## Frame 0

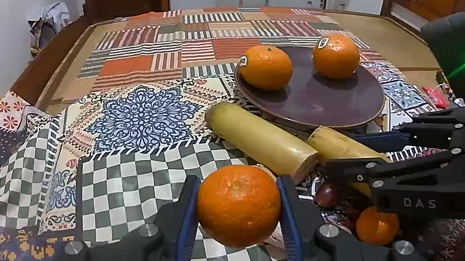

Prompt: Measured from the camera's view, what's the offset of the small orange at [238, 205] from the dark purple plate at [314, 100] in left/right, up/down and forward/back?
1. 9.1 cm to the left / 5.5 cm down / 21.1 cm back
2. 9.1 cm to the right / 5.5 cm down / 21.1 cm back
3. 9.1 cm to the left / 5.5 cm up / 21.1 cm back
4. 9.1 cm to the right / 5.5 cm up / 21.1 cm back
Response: 1

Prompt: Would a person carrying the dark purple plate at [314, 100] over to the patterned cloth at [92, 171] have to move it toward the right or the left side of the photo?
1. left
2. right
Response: 1

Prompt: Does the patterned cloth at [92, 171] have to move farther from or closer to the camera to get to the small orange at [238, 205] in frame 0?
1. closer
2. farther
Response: 1

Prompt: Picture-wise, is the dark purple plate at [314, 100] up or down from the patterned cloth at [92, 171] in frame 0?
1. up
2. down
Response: 1

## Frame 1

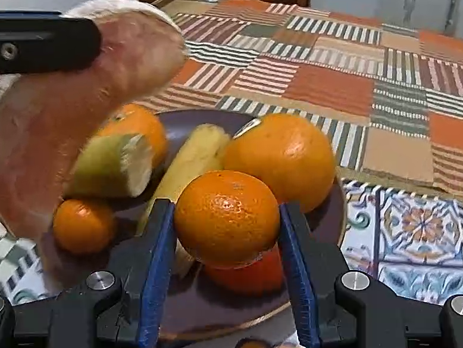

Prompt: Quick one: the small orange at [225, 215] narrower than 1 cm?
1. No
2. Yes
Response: 1

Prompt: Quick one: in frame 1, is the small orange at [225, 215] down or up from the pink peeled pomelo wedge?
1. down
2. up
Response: 1

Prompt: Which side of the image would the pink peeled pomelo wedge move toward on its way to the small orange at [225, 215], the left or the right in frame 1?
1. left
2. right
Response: 2

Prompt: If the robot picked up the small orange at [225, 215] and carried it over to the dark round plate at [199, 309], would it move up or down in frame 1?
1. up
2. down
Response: 2

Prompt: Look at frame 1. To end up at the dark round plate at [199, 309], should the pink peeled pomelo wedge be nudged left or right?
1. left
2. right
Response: 2

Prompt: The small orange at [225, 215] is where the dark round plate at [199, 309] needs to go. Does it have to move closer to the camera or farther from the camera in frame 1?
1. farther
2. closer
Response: 2

